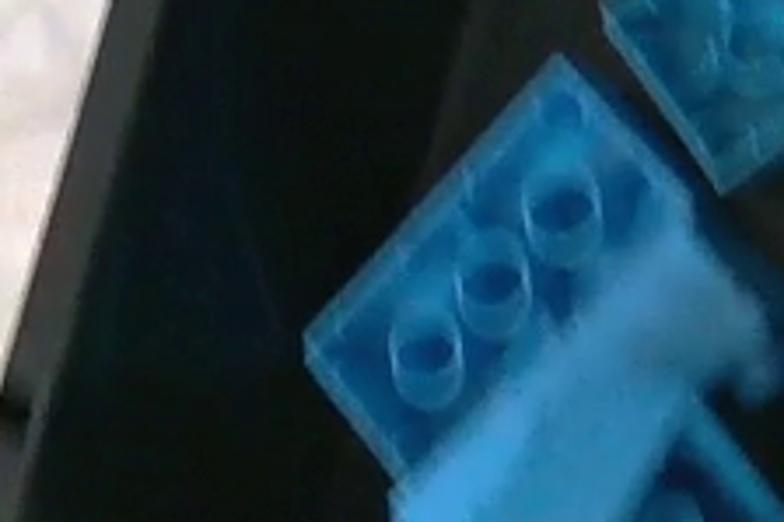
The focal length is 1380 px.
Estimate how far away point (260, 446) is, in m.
0.223
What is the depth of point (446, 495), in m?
0.202
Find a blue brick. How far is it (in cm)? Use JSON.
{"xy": [561, 190], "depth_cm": 21.2}
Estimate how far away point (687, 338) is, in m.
0.190
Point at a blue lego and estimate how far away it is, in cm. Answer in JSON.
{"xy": [740, 26], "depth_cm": 20.6}
